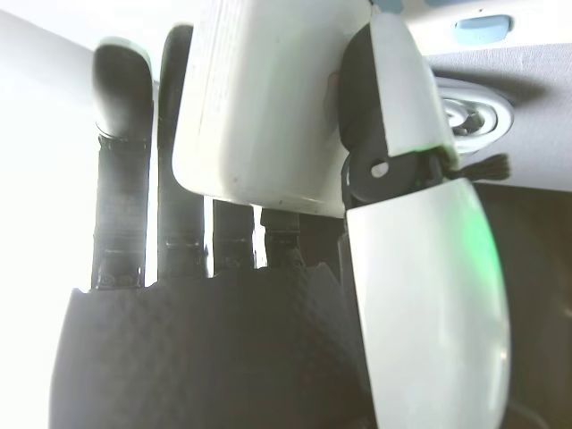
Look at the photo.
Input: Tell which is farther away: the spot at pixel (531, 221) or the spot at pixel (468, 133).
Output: the spot at pixel (531, 221)
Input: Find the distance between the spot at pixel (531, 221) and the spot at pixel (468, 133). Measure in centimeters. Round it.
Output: around 37 cm
